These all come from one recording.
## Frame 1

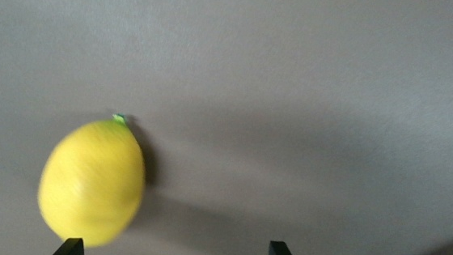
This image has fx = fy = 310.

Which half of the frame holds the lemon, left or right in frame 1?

left

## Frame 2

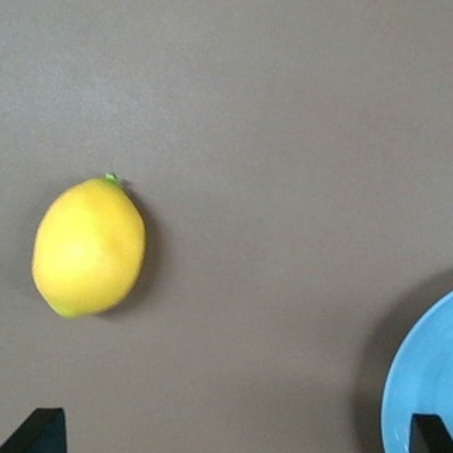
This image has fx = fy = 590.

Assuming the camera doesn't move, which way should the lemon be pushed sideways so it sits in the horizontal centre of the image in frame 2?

right

